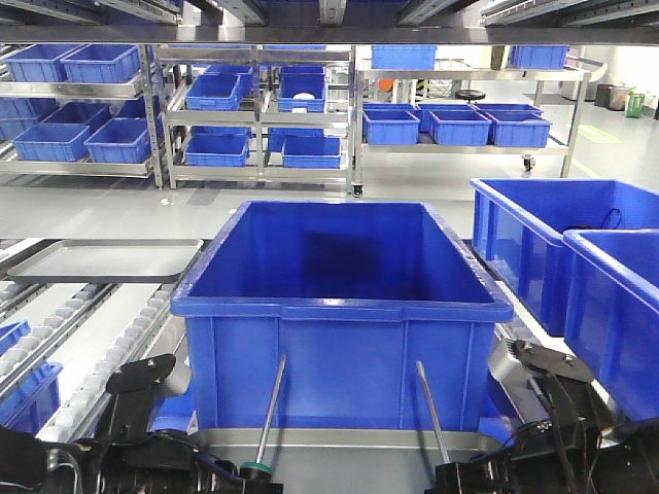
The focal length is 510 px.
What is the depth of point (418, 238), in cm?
95.4
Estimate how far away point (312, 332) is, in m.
0.540
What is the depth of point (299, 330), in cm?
53.8
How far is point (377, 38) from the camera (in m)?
1.006
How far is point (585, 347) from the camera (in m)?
0.702
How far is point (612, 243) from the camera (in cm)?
72.9
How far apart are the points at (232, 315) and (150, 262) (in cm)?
66.6
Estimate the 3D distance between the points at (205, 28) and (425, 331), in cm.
79.2
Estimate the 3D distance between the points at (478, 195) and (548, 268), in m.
0.356
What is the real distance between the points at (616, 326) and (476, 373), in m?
0.209
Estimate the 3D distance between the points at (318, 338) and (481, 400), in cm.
19.6
